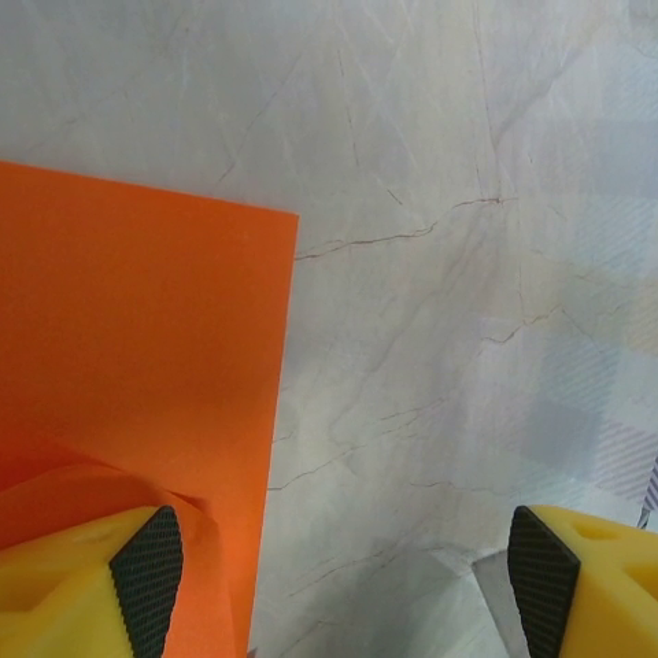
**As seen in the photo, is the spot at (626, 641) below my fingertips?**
yes

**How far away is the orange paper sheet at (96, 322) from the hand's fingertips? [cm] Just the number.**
5.3

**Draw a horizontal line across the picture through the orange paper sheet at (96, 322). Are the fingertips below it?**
yes

